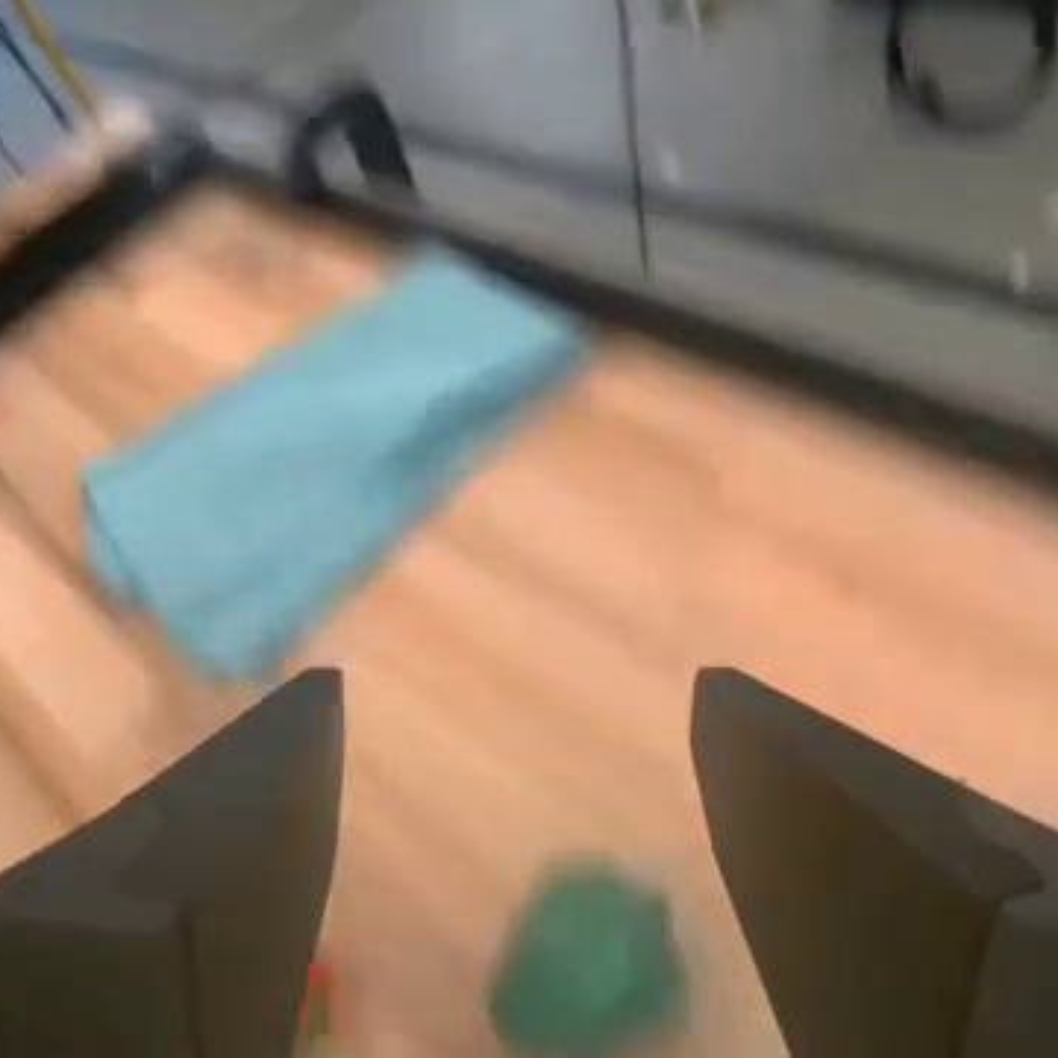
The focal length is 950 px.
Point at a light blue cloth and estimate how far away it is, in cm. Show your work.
Position in the image: (251, 509)
Opposite edges: (142, 605), (477, 270)
Size in pixels = √((477 - 142)² + (605 - 270)²) = 474 px
Actual size ≈ 23.0 cm
Distance = focal length · actual size / size in pixels = 950 · 23.0 / 474 = 46.1 cm
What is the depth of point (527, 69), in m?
2.46
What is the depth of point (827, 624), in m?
0.33
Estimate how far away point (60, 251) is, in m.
0.62
